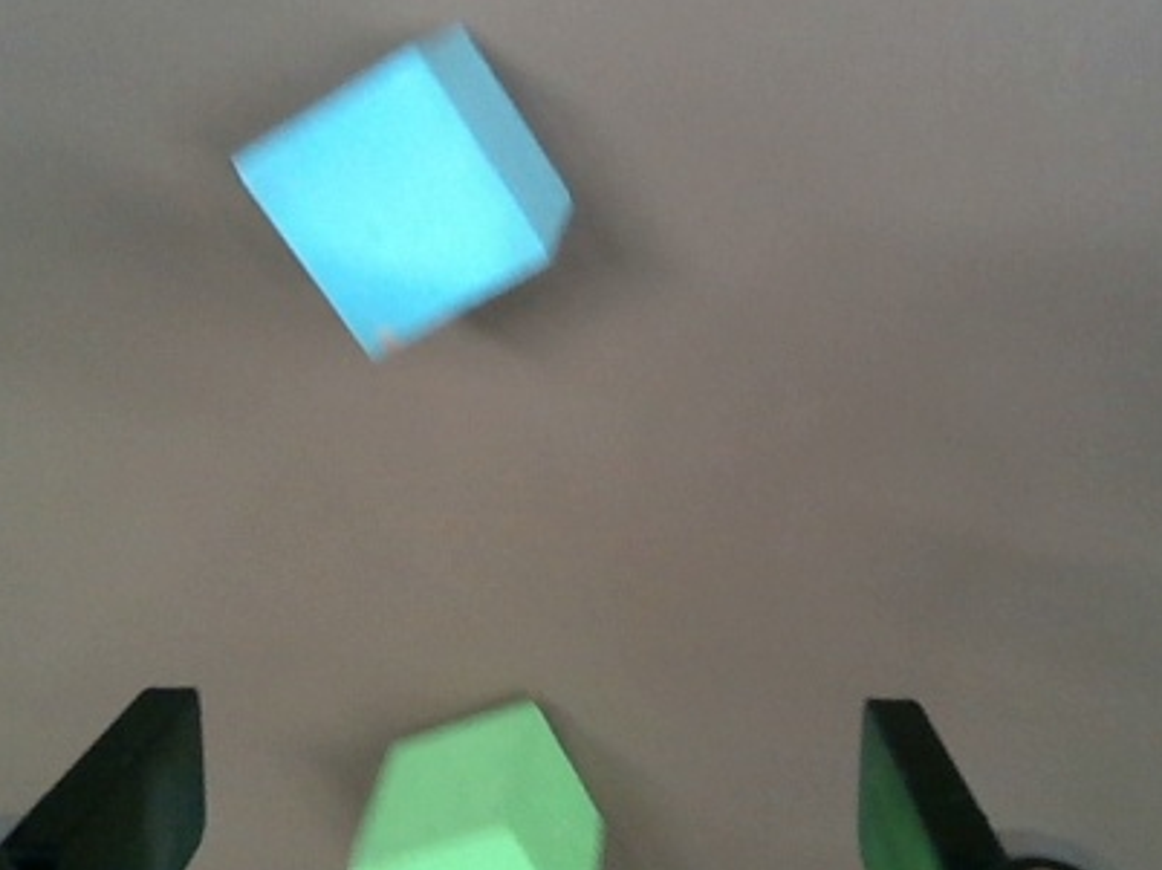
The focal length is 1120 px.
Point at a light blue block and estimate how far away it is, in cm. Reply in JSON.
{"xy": [400, 189], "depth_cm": 28.4}
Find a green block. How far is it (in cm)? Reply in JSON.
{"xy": [478, 848], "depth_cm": 34.8}
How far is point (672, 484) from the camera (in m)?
0.372
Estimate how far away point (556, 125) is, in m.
0.333
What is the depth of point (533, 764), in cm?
38.6
